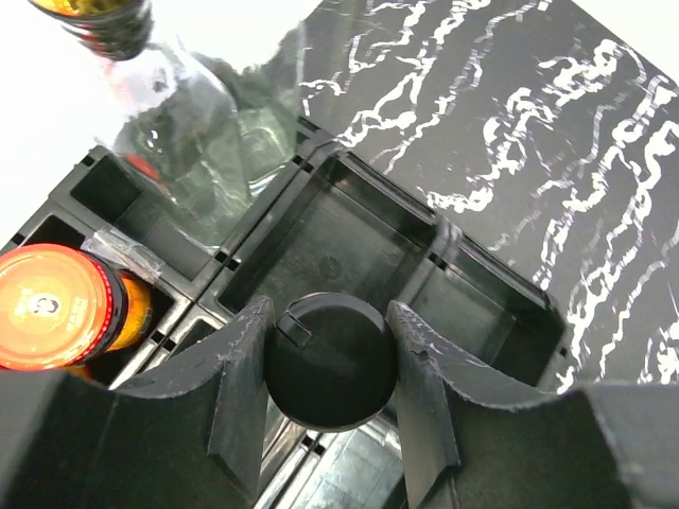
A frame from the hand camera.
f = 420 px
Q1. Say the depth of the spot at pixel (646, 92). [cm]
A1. 44.9 cm.

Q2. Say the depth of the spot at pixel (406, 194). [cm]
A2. 35.5 cm.

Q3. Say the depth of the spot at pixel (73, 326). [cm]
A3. 20.9 cm.

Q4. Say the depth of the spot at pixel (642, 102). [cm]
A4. 44.6 cm.

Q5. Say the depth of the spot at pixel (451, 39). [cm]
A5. 42.5 cm.

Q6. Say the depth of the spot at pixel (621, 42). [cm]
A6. 45.5 cm.

